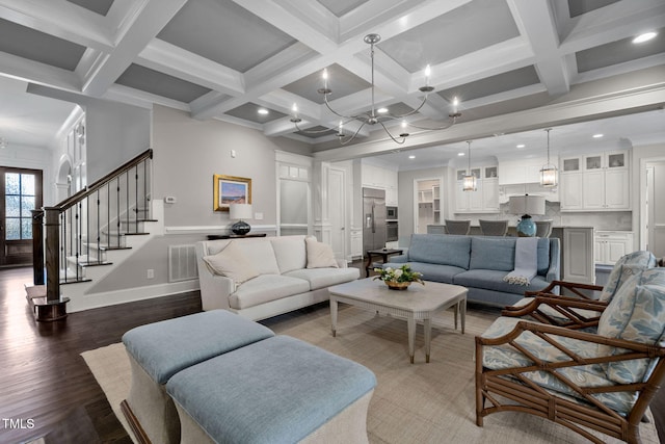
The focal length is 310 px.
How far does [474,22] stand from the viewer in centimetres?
279

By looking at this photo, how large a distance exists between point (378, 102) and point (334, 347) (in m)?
3.18

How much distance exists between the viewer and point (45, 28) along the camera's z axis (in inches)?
102

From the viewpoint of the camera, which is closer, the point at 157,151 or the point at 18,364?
the point at 18,364

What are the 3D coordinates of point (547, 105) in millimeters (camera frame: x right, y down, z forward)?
(2707, -1468, 3914)

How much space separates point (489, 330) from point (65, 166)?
847 cm

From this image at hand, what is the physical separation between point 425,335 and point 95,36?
3.82 meters

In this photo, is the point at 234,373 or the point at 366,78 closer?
the point at 234,373

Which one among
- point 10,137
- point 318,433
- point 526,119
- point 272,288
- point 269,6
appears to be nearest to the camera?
point 318,433

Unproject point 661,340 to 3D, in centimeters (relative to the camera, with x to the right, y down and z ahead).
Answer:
(135, 48, 127)

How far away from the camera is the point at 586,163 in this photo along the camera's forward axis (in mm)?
6926

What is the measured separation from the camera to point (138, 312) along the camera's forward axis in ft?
12.3

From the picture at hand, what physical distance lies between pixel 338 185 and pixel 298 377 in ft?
21.2

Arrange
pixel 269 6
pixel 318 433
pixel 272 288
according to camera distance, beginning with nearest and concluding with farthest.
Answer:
pixel 318 433
pixel 269 6
pixel 272 288

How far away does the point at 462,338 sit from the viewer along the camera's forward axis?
288 cm

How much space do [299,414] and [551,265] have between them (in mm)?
3645

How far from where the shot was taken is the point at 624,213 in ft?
21.9

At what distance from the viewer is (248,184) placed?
18.5ft

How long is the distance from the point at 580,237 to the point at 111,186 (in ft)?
23.5

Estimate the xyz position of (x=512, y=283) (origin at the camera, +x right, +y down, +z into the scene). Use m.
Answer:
(1.94, 0.66, 3.35)

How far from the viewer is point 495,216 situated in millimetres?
8258

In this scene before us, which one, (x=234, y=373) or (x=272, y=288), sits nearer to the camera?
(x=234, y=373)

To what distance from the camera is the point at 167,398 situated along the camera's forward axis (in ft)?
4.61
